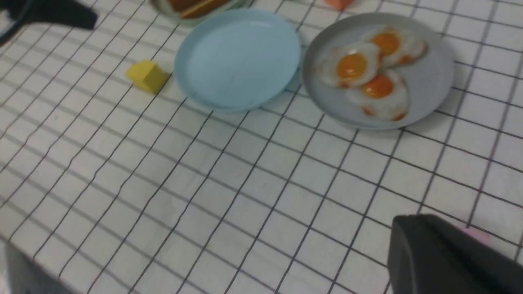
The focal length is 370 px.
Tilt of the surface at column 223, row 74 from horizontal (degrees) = 1 degree
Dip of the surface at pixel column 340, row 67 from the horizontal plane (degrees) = 22 degrees
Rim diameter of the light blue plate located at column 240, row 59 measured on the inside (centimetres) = 17 centimeters
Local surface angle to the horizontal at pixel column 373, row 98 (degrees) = 9 degrees
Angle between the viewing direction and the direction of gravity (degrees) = 30 degrees
